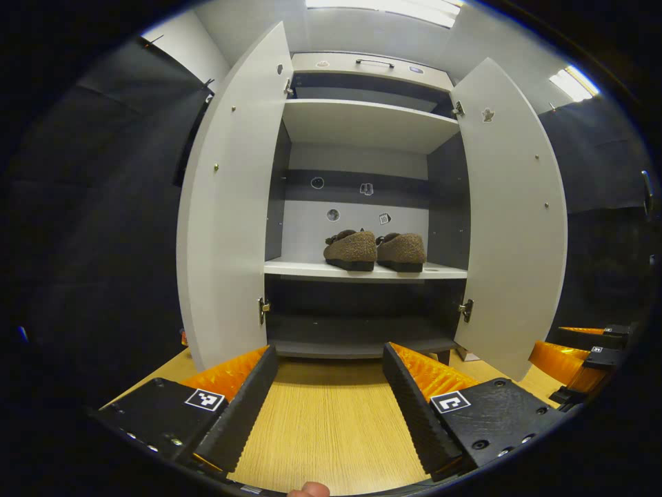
<question>Is the shoe cabinet at 368,110 nearer than 10 inches to the camera or not? Format: JSON</question>
<answer>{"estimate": false}</answer>
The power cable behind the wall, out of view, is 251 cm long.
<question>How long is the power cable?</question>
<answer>251 cm</answer>
<question>Give me the range from the camera to the surface at 280,160. Use inches. Format: JSON</question>
<answer>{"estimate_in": 21.7}</answer>
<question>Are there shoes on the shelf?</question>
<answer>Yes, a brown pair.</answer>
<question>which of the surface at 322,146 and the surface at 512,200 does the camera see from farther away
Format: JSON</question>
<answer>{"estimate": "surface at 322,146"}</answer>
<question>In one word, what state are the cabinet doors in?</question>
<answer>Open</answer>
<question>What's the camera's distance to the surface at 394,284 (inches)? Format: JSON</question>
<answer>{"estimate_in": 27.7}</answer>
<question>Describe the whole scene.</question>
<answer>A wide-angle view shows a pale cabinet with shelves standing on a wood-look surface, with a pair of brown shoes on one shelf. Black gripper jaws with orange parts and square markers reach in from the bottom. Dark curtains or panels hang on both sides, and there are bright lights overhead.</answer>
